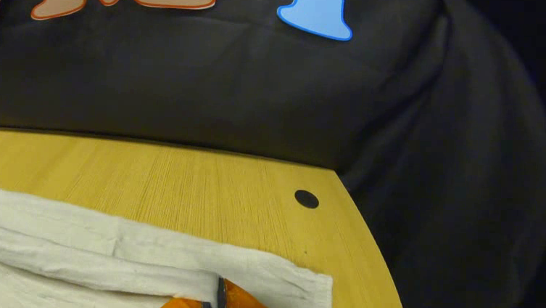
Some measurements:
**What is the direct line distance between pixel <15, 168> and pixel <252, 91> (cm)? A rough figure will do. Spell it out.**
fifty centimetres

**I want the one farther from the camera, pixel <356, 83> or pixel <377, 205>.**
pixel <377, 205>

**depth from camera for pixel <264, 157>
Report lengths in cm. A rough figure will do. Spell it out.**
fifty-seven centimetres

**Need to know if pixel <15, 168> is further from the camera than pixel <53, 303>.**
yes

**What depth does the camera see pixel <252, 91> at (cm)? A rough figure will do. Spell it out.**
forty-four centimetres

